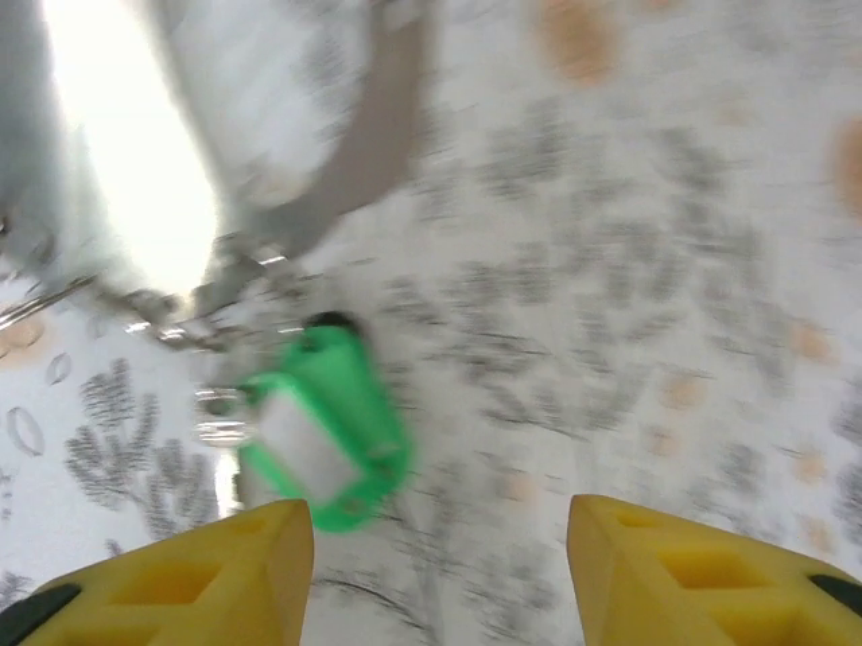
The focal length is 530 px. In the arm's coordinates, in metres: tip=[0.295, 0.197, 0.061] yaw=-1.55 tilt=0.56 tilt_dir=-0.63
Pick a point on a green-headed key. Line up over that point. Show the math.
Green-headed key: pixel (323, 424)
Spot straight below the gripper: (376, 462)
Error right in the picture ≈ -0.013 m
Error up in the picture ≈ 0.011 m
Picture right, in the arm's axes = (cos(yaw), sin(yaw)) = (cos(-1.55), sin(-1.55)) = (0.021, -1.000)
Picture up, in the arm's axes = (-sin(yaw), cos(yaw)) = (1.000, 0.021)
Move = error right × picture right + error up × picture up = -0.013 × (0.021, -1.000) + 0.011 × (1.000, 0.021) = (0.011, 0.013) m
Target = tip + move = (0.295, 0.197) + (0.011, 0.013) = (0.306, 0.210) m
Length of the move = √(0.011² + 0.013²) = 0.017 m
Lined up to begin with (within 0.02 m)? 0.017 < 0.02, so yes
